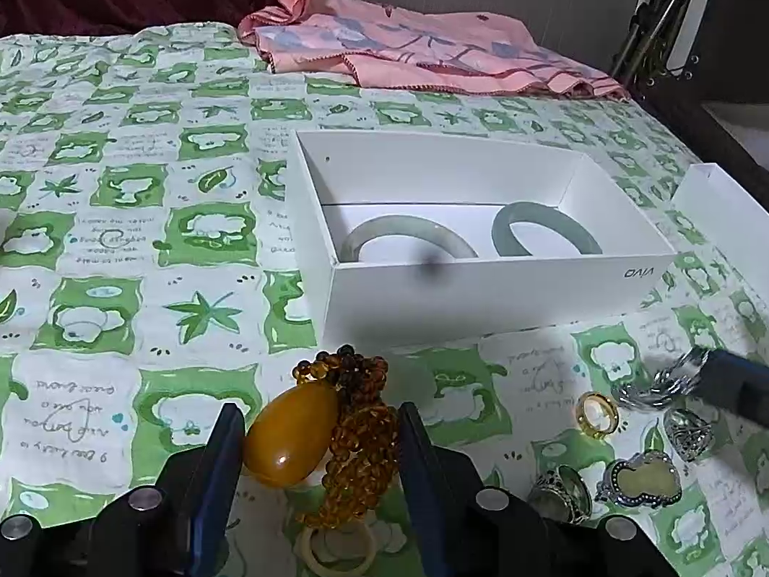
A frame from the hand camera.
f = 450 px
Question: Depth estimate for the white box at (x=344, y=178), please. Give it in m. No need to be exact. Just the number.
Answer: 0.22

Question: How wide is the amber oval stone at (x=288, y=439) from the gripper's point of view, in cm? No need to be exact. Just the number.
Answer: 2

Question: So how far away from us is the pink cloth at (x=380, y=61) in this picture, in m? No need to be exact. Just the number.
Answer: 0.35

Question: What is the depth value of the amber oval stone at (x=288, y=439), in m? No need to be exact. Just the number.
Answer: 0.11

